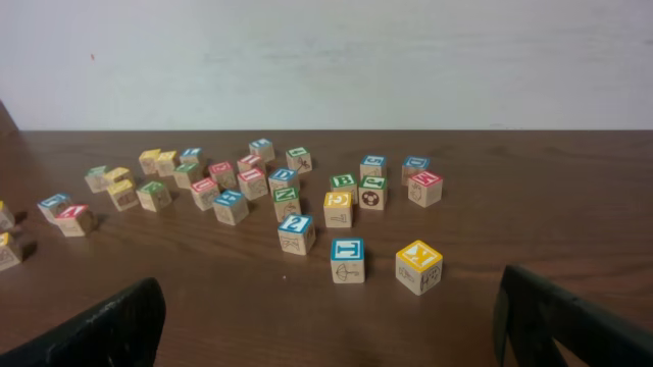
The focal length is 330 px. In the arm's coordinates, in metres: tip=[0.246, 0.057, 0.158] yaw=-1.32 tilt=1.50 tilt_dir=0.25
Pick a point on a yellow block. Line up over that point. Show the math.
Yellow block: pixel (418, 266)
Where the gripper would land: below the picture
Error right in the picture ≈ 0.068 m
Error up in the picture ≈ 0.148 m
Picture right, in the arm's axes = (cos(yaw), sin(yaw)) = (cos(-1.32), sin(-1.32)) = (0.248, -0.969)
Picture up, in the arm's axes = (-sin(yaw), cos(yaw)) = (0.969, 0.248)
Move = error right · picture right + error up · picture up = 0.068 · (0.248, -0.969) + 0.148 · (0.969, 0.248) = (0.160, -0.029) m
New position = tip + move = (0.246, 0.057) + (0.160, -0.029) = (0.406, 0.028) m
Length of the move = √(0.160² + (-0.029)²) = 0.163 m
Lined up before moving (within 0.02 m)? 0.163 ≥ 0.02, so no
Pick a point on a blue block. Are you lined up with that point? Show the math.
Blue block: pixel (348, 255)
Where the gripper would land: below the picture
Error right in the picture ≈ 0.009 m
Error up in the picture ≈ 0.168 m
Picture right, in the arm's axes = (cos(yaw), sin(yaw)) = (cos(-1.32), sin(-1.32)) = (0.248, -0.969)
Picture up, in the arm's axes = (-sin(yaw), cos(yaw)) = (0.969, 0.248)
Move = error right · picture right + error up · picture up = 0.009 · (0.248, -0.969) + 0.168 · (0.969, 0.248) = (0.165, 0.033) m
New position = tip + move = (0.246, 0.057) + (0.165, 0.033) = (0.411, 0.090) m
Length of the move = √(0.165² + 0.033²) = 0.168 m
Lined up (within 0.02 m)? 0.168 ≥ 0.02, so no
